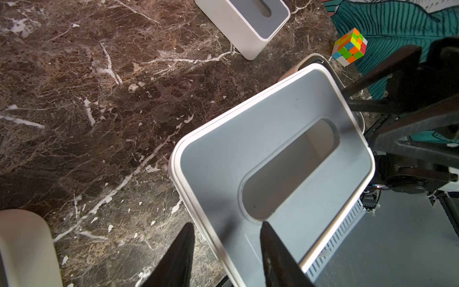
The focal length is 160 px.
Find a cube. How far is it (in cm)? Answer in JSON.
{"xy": [349, 48], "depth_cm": 43.5}
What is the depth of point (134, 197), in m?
0.240
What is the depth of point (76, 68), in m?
0.242
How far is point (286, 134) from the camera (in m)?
0.135
